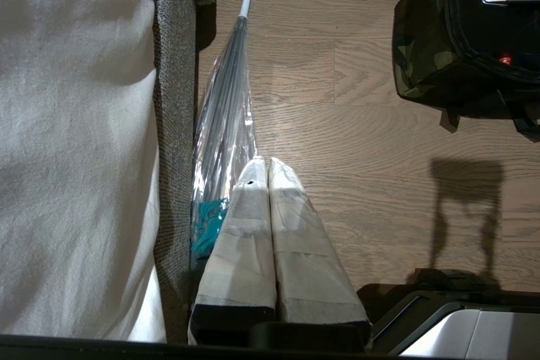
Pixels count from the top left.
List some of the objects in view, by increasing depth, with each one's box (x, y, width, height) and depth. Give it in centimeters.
gray fabric bed frame: [153, 0, 43, 343], 34.7 cm
clear plastic umbrella: [190, 0, 66, 298], 58.3 cm

